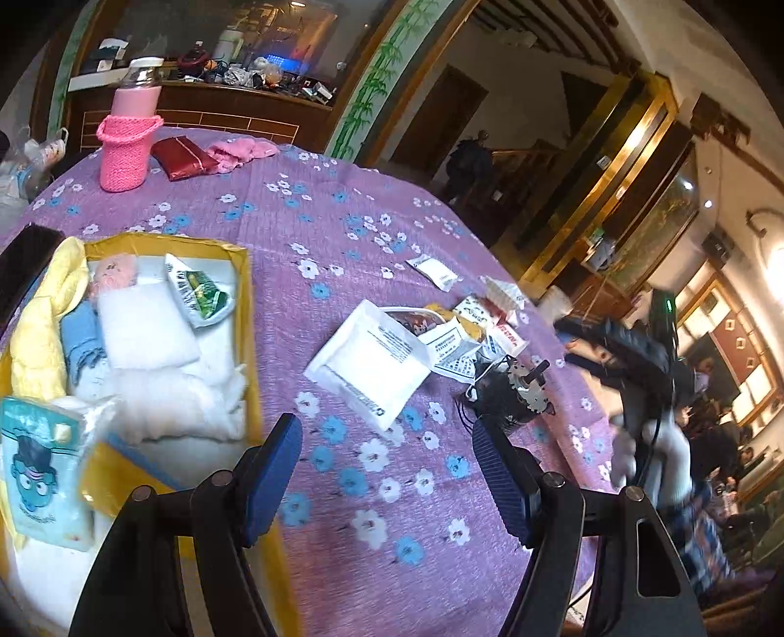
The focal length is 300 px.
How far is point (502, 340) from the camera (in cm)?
40.0
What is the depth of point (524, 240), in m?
2.093
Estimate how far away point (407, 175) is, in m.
4.009
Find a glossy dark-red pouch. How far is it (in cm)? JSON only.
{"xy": [179, 159], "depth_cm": 31.8}
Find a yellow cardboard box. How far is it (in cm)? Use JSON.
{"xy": [243, 275], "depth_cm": 21.6}
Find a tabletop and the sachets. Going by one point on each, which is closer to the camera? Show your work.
Tabletop: pixel (343, 235), depth ≈ 40.4 cm
Sachets: pixel (373, 363), depth ≈ 23.0 cm
Depths: 23.0 < 40.4
Closer: sachets
